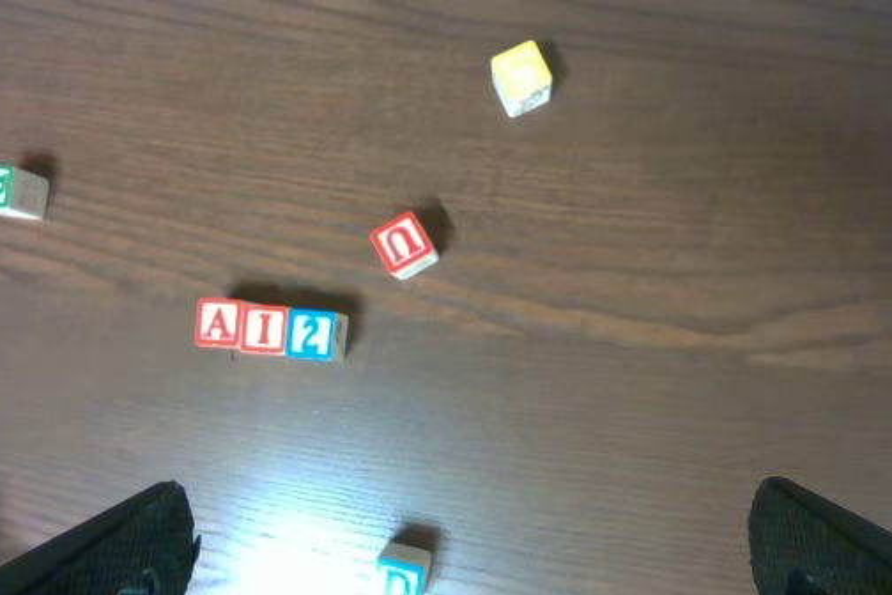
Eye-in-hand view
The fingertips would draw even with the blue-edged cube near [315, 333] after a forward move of 24.6 centimeters.
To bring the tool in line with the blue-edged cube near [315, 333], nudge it left.
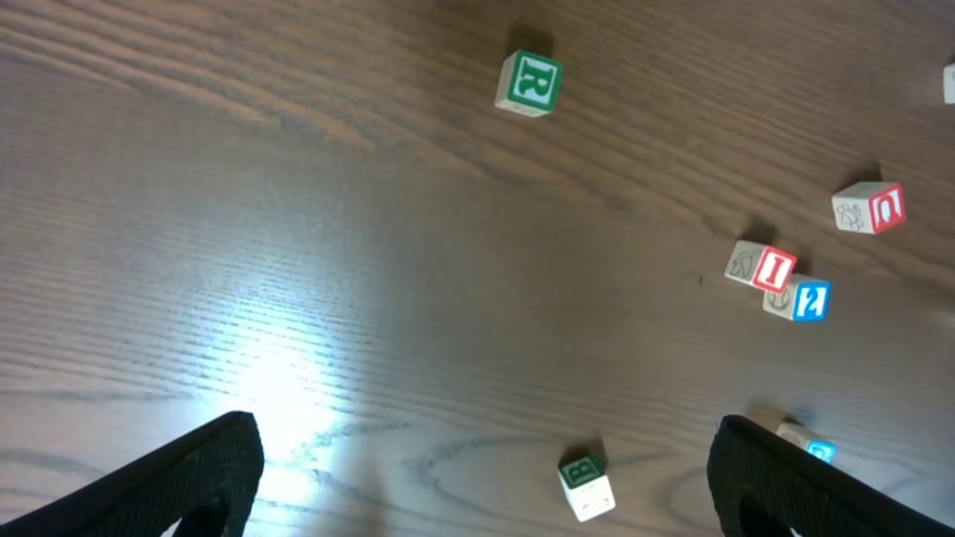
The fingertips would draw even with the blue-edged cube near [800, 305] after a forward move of 24.1 centimeters.
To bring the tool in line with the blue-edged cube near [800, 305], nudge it right.
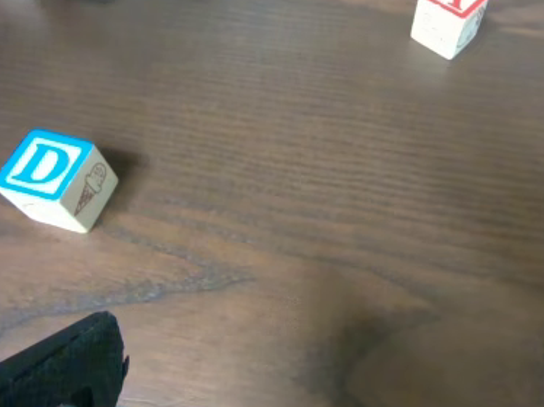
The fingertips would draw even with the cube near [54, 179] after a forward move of 9.9 centimeters.
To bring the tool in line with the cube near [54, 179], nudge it left.
